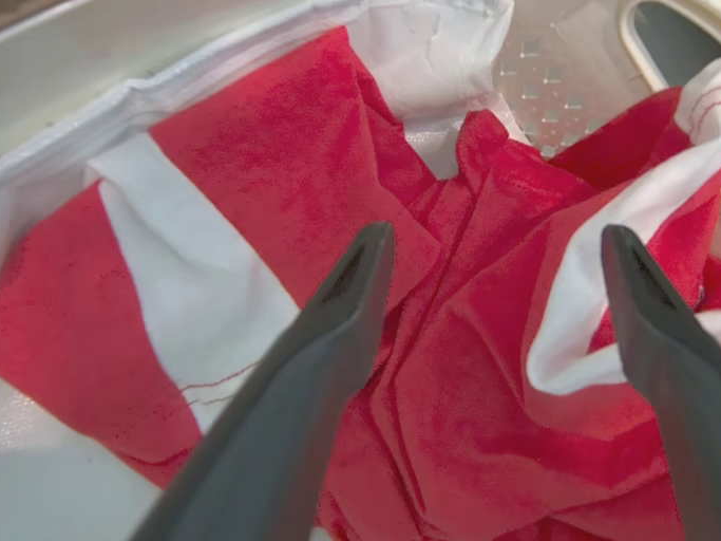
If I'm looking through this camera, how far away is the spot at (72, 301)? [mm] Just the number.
154
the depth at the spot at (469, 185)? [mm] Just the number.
175
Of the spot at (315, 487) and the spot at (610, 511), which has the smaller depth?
spot at (315, 487)
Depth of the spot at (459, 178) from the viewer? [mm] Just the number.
180
